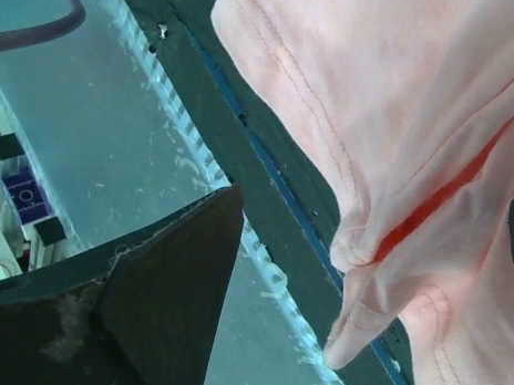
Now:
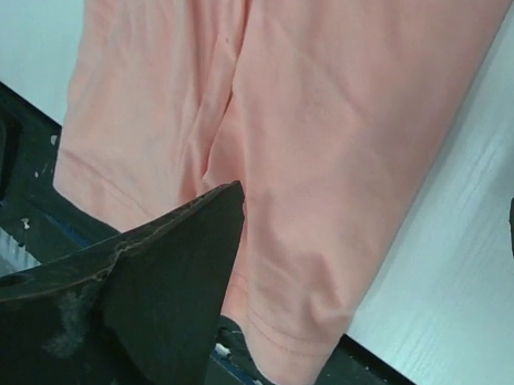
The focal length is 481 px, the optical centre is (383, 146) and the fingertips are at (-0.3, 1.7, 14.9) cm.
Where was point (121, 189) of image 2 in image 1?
[305, 78]
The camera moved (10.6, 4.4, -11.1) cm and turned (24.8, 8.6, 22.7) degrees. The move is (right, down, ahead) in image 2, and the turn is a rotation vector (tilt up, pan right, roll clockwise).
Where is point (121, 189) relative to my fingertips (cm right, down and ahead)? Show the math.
Same point in image 1: (305, 78)
Lens distortion: small
Without the rotation = (305, 78) rotated by (-24.8, -8.6, -22.7) degrees = (245, 342)
Shift in y = 342 - 189 = 153 px
Pixels from centre = 342 - 146 = 196 px
Depth = (focal length * move down - pixels from centre * move ahead) / shift = (481 * 4.4 - 196 * (-11.1)) / 153 = (2116.4 - (-2175.6)) / 153 = 4292 / 153 = 28.1 cm
Right of the camera: about -15.5 cm
Down from the camera: about 2.5 cm
From the fingertips = (right, down, depth) - fingertips = (-15.5, 2.5, 28.1) - (-0.3, 1.7, 14.9) = (-15.2, 0.8, 13.2) cm
Would closing now pinch that exact spot? no
